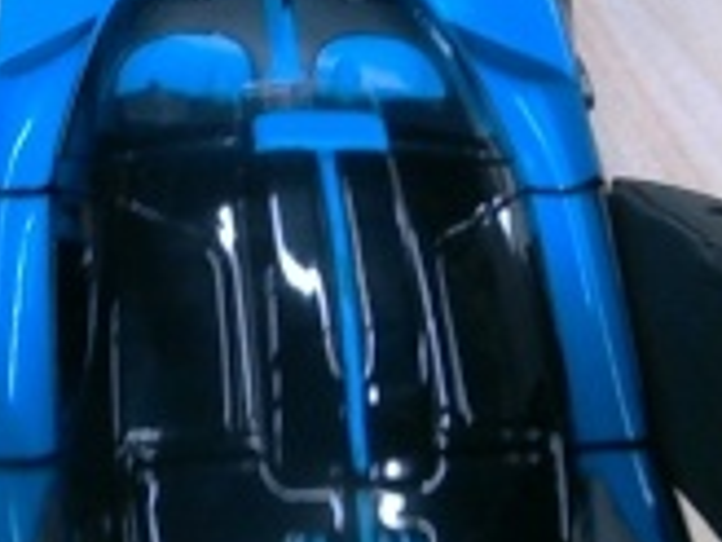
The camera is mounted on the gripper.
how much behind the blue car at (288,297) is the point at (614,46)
roughly 6.7 cm
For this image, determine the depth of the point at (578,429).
roughly 8.0 cm
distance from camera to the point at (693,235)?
roughly 8.2 cm
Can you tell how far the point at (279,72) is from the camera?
roughly 8.1 cm
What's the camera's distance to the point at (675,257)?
roughly 8.3 cm
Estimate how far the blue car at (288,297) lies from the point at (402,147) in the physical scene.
roughly 1.6 cm
